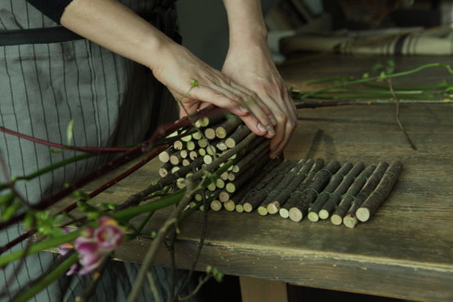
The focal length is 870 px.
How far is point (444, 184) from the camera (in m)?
1.096
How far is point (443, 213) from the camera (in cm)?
101.7
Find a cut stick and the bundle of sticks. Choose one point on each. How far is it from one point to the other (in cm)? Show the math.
Cut stick: at (364, 195), depth ≈ 105.1 cm
Bundle of sticks: at (275, 176), depth ≈ 113.4 cm
Offset across the image ≈ 10.4 cm
Depth offset = 113.4 - 105.1 = 8.3 cm
Straight-line distance = √(offset across the image² + depth offset²) = √(10.4² + 8.3²) = 13.3 cm
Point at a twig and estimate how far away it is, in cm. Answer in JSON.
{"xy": [398, 114], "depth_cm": 135.2}
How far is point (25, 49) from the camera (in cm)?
116.7
